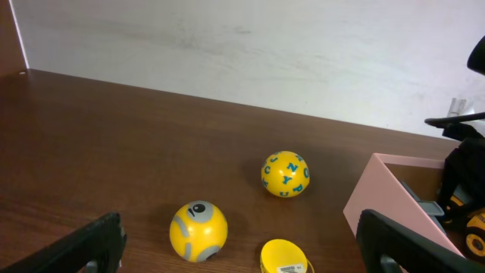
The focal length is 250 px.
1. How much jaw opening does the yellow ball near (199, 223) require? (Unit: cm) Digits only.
5.5
